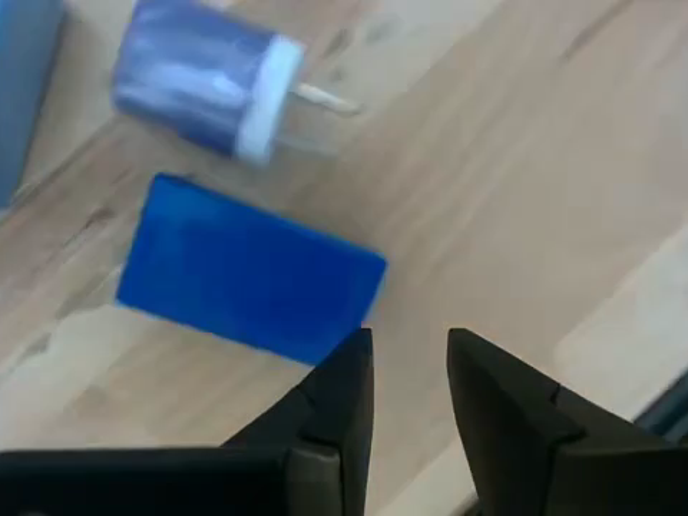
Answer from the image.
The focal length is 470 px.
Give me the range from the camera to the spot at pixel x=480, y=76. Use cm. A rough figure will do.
~14 centimetres.
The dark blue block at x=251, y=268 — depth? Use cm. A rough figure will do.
~12 centimetres.
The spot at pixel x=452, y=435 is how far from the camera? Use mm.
~159 millimetres.
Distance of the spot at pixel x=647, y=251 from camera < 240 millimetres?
Yep.
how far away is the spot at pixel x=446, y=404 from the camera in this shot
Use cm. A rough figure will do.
~16 centimetres.
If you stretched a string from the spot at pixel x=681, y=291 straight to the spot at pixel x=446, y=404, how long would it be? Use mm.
~93 millimetres.
